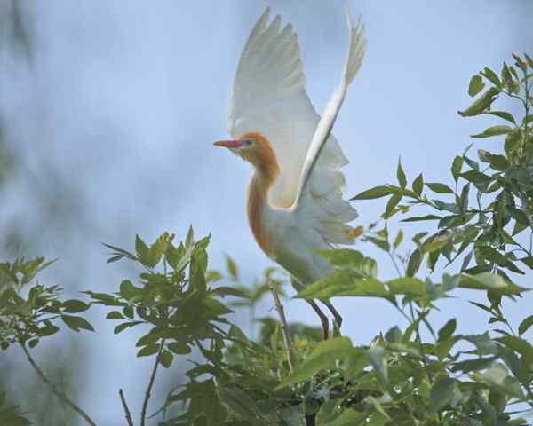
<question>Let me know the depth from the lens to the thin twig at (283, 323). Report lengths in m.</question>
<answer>The depth is 2.7 m.</answer>
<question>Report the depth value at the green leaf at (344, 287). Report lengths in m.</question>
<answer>About 2.0 m.</answer>
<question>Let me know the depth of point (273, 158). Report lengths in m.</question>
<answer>The depth is 3.7 m.</answer>
